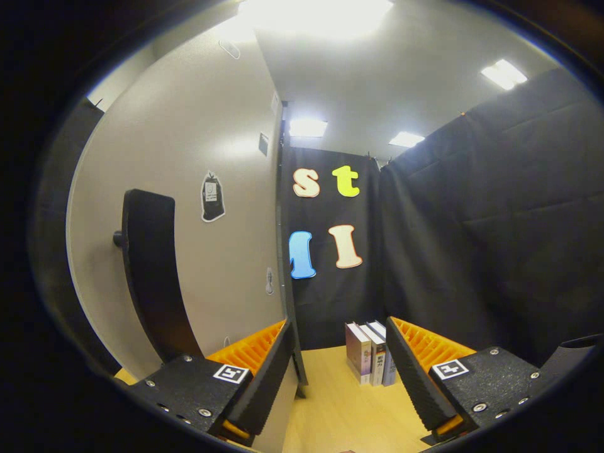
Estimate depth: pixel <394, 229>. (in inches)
47.3 inches
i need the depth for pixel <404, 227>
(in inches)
43.3 inches
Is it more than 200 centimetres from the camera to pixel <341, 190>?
no
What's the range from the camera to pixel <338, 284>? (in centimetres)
116.7 centimetres
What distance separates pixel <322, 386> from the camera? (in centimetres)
46.5 centimetres
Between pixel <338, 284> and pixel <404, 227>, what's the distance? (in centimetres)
56.0 centimetres
